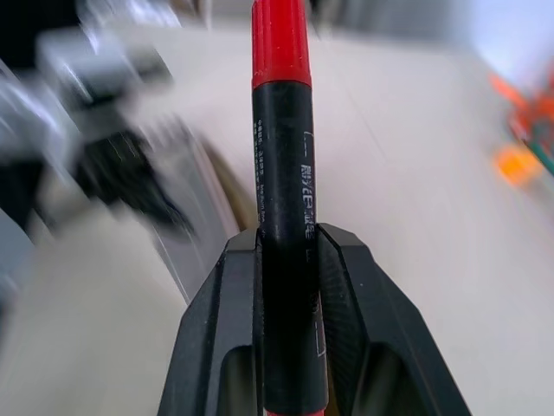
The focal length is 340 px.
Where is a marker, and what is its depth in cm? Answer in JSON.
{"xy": [284, 209], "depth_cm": 9.1}
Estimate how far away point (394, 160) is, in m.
0.434
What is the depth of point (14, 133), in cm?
25.6
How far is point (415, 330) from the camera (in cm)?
6.1
